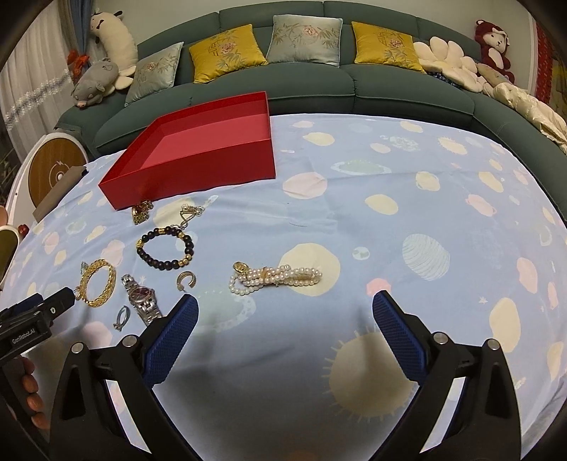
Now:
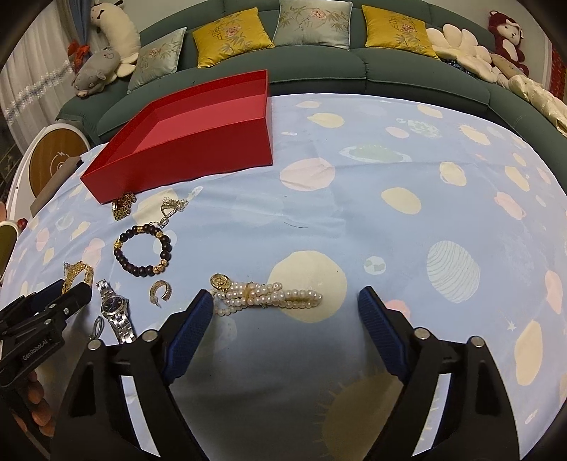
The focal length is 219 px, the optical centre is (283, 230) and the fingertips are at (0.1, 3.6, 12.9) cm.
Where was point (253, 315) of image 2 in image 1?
[268, 292]
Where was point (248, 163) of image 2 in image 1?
[255, 176]
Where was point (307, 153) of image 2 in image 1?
[304, 167]
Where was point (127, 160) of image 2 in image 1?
[144, 171]
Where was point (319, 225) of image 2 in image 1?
[316, 224]
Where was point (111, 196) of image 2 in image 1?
[127, 203]
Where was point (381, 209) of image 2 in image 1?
[365, 211]
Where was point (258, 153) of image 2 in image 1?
[263, 168]
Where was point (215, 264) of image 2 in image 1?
[235, 255]
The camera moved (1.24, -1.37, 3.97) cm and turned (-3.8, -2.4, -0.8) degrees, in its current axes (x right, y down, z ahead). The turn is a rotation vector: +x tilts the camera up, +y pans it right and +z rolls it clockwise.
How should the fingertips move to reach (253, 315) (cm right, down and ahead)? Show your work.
In image 1: (268, 292)
Lens distortion: small
With the camera's turn undone = (268, 292) rotated by (3.8, 2.4, 0.8) degrees = (277, 276)
Parallax in y = 276 − 315 = -39 px
Pixels from centre = 276 − 230 = 46 px
Depth = (focal length × move down − pixels from centre × move ahead) / parallax = (219 × (-1.37) − 46 × 3.97) / (-39) = (-300.03 − 182.62) / (-39) = -482.65 / (-39) = 12.4 cm
Right of the camera ≈ -1.8 cm
Down from the camera ≈ 5.1 cm
Offset = (right, down, depth) − fingertips = (-1.8, 5.1, 12.4) − (0.1, 3.6, 12.9) = (-1.9, 1.5, -0.5) cm
Would closing now pinch that exact spot? maybe
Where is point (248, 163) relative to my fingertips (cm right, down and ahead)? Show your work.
In image 1: (255, 176)
Lens distortion: small
With the camera's turn undone = (255, 176) rotated by (3.8, 2.4, 0.8) degrees = (265, 160)
Parallax in x = 265 − 248 = 17 px
Pixels from centre = 265 − 283 = -18 px
Depth = (focal length × move right − pixels from centre × move ahead) / parallax = (219 × 1.24 − (-18) × 3.97) / 17 = (271.56 − (-71.46)) / 17 = 343.02 / 17 = 20.2 cm
Right of the camera ≈ -3.3 cm
Down from the camera ≈ -6.4 cm
Offset = (right, down, depth) − fingertips = (-3.3, -6.4, 20.2) − (0.1, 3.6, 12.9) = (-3.4, -10.0, 7.3) cm
Would closing now pinch that exact spot? no
